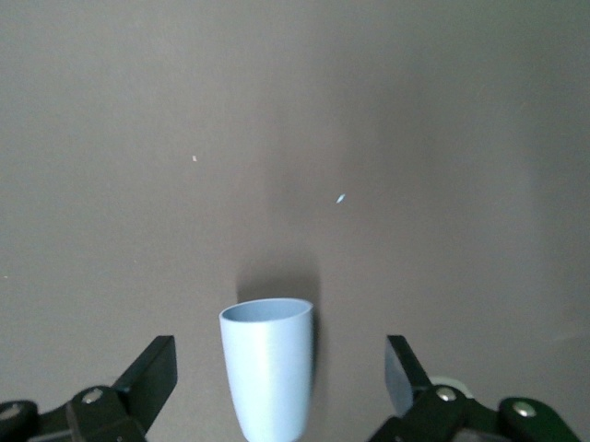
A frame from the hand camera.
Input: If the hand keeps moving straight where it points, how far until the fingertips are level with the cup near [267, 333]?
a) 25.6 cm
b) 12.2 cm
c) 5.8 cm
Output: b)
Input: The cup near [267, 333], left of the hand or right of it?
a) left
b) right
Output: a)
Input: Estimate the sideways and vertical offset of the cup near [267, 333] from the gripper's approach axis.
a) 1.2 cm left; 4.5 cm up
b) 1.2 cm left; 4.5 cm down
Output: b)
